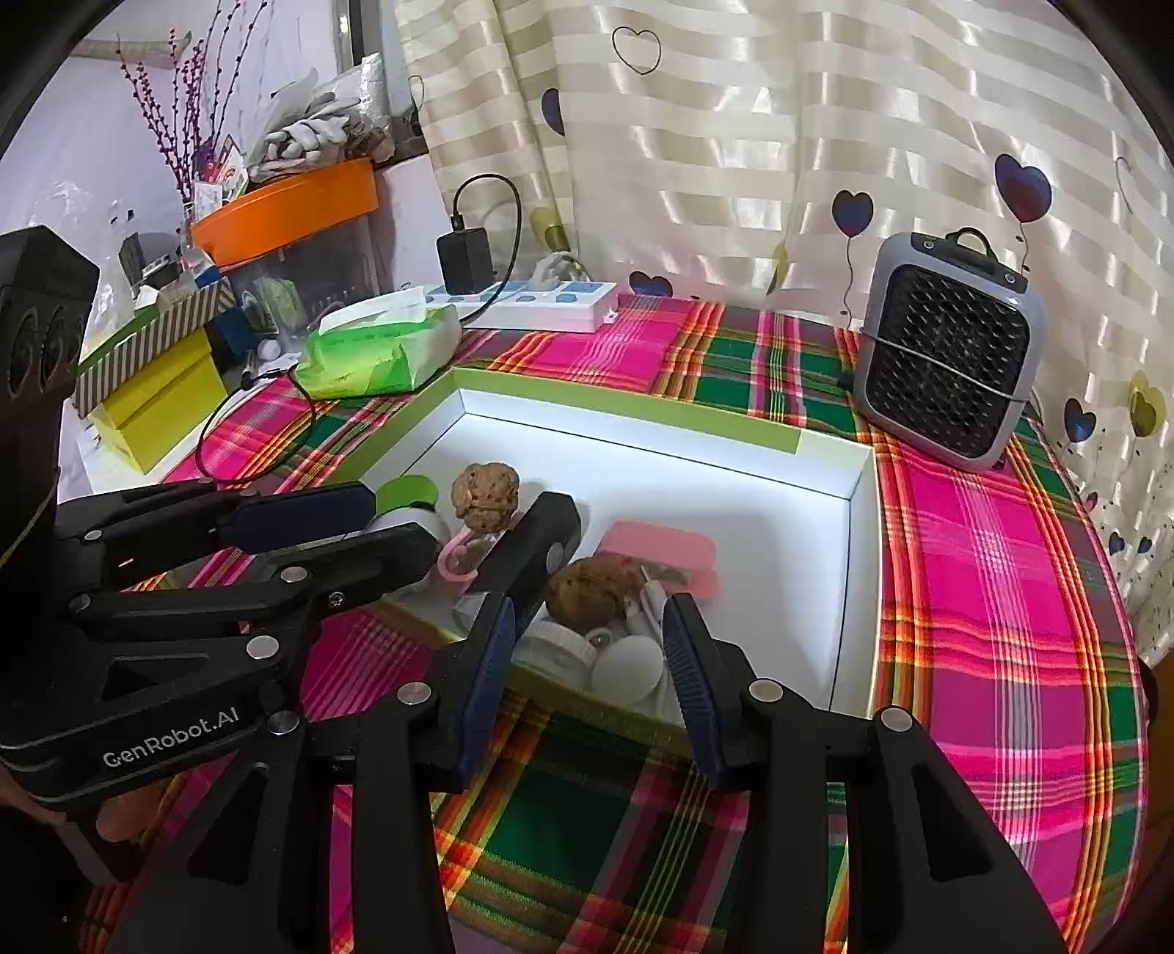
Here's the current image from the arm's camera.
(1) the wrinkled brown walnut how wide
A rough figure will do. Reply in plain English.
Solution: To fit around the wrinkled brown walnut, the fingers should spread 27 mm.
(2) What's the end-to-end length of the wrinkled brown walnut? A rough figure will do. Reply in plain English.
Solution: Measured end to end, the wrinkled brown walnut is approximately 38 mm.
